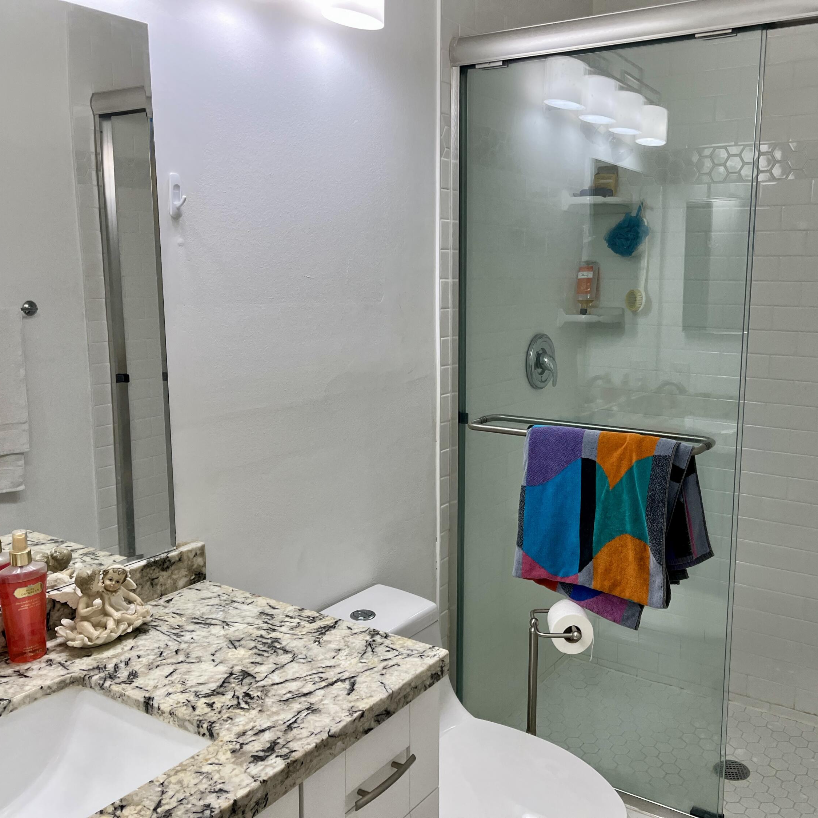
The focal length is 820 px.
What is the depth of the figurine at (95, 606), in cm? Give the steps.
Edges: (53, 598), (140, 598)
True size: about 13.9 cm
Size in pixels = 140 - 53 = 87 px
Distance = focal length * true size / size in pixels = 820 * 13.9 / 87 = 131.0 cm
